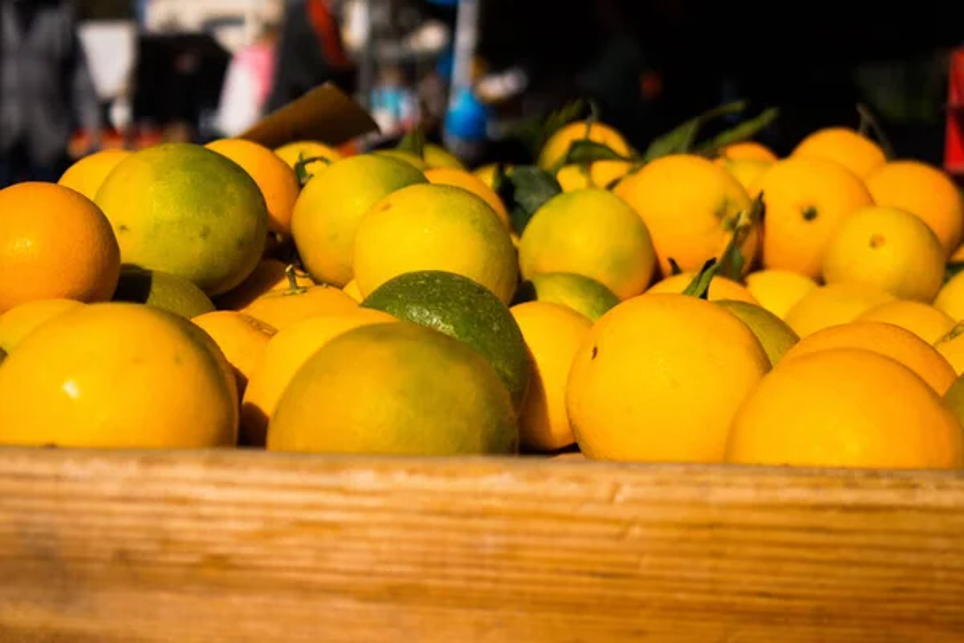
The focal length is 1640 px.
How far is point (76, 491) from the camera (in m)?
0.42
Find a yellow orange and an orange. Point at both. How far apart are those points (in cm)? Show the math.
Yellow orange: at (845, 417), depth ≈ 46.3 cm
Orange: at (394, 399), depth ≈ 46.3 cm
Offset across the image ≈ 12.8 cm
Depth offset = 46.3 − 46.3 = 0.0 cm
Straight-line distance = √(offset across the image² + depth offset²) = √(12.8² + 0.0²) = 12.8 cm
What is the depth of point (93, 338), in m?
0.48
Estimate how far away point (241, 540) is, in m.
0.42
